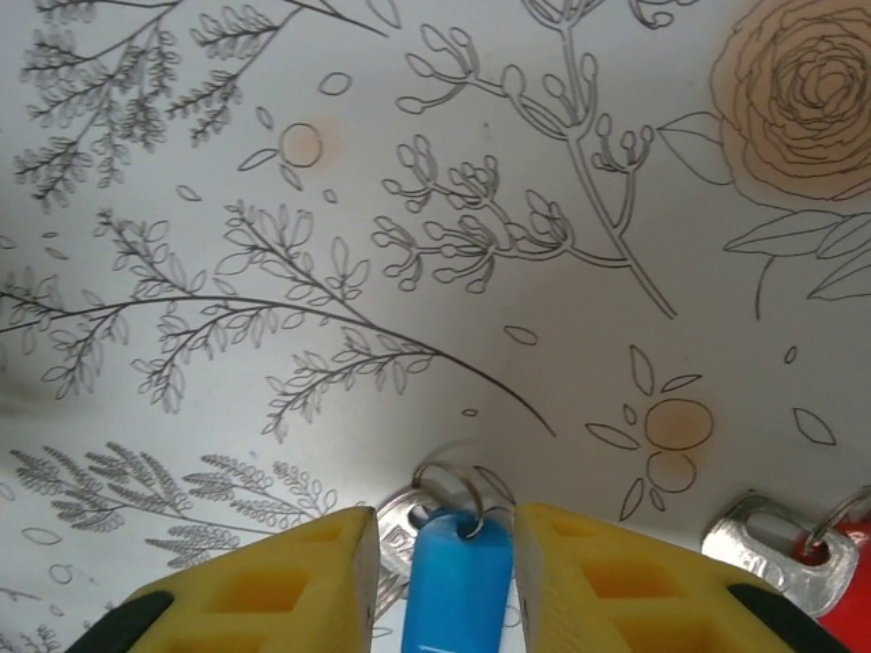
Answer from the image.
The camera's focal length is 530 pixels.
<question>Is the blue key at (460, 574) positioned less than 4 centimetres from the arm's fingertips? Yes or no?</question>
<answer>yes</answer>
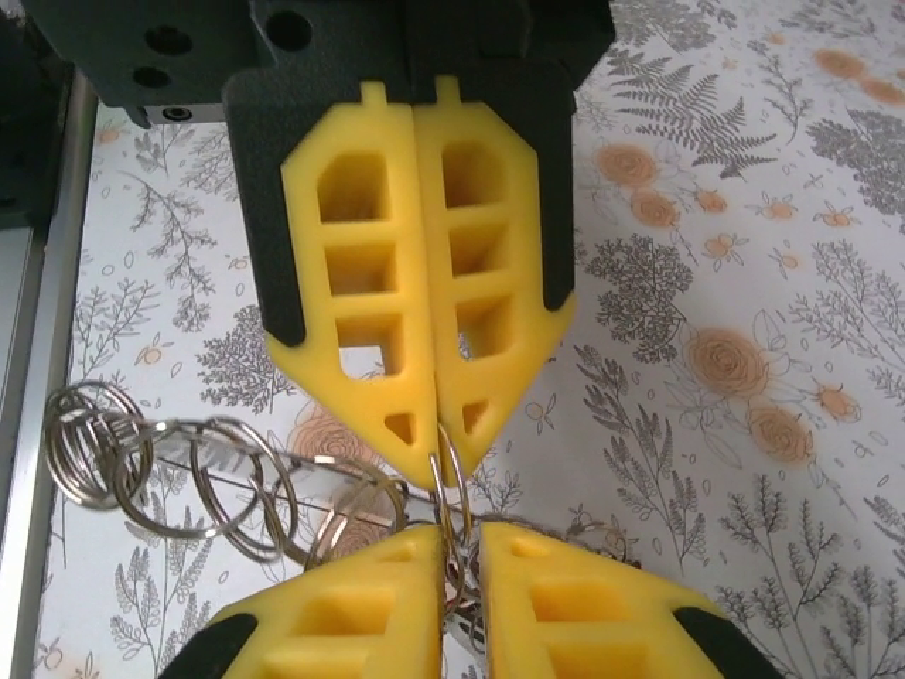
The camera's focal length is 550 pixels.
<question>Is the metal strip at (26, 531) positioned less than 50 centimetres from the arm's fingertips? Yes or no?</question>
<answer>yes</answer>
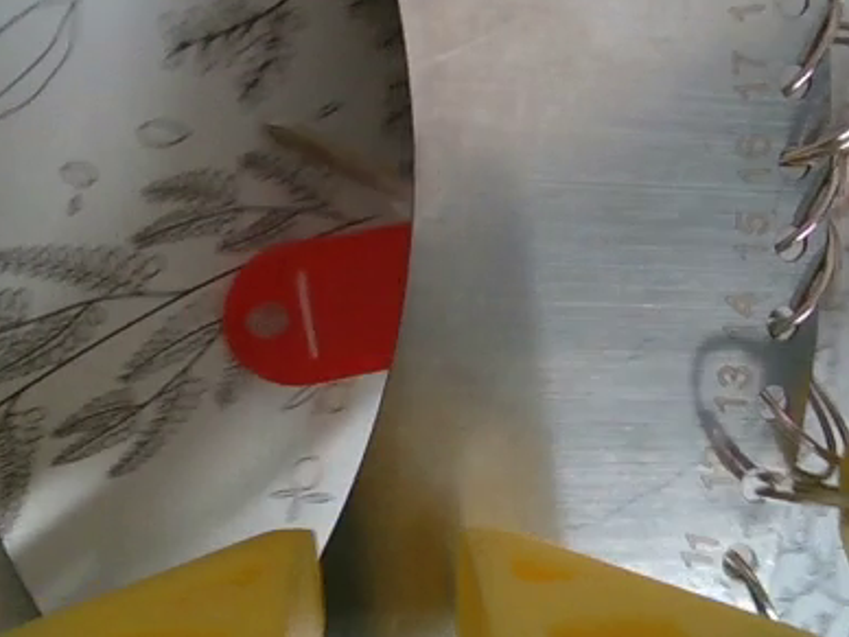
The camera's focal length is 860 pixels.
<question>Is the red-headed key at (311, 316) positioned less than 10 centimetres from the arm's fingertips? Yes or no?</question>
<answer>yes</answer>
